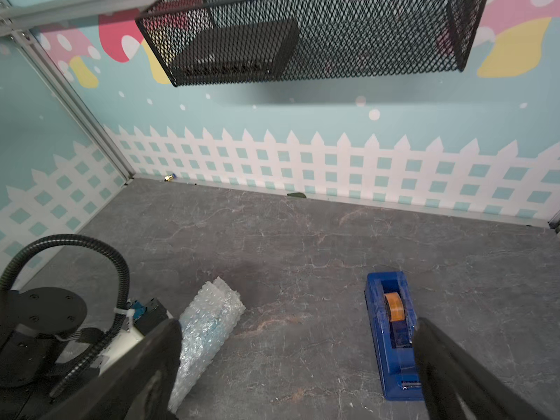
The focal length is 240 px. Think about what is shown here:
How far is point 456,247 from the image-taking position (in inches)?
17.56

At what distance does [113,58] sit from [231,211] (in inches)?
16.93

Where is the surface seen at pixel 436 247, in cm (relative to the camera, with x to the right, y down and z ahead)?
(31.9, 7.1, 45.4)

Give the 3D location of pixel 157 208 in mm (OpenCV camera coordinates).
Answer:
(-342, -4, 693)

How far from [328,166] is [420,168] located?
0.675ft

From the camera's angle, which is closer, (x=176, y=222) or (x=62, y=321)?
(x=62, y=321)

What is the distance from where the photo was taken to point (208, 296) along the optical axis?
355mm

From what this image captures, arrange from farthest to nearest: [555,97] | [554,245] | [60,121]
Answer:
[60,121], [554,245], [555,97]

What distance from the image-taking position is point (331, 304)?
427 mm

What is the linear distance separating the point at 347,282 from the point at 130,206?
2.127 ft

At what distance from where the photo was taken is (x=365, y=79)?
417 millimetres

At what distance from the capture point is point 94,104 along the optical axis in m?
0.70

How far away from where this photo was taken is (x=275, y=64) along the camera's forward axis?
285mm

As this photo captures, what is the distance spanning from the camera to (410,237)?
1.579 ft

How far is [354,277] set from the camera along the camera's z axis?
45.2 centimetres

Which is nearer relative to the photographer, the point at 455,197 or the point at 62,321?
the point at 62,321

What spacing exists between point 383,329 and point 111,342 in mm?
350
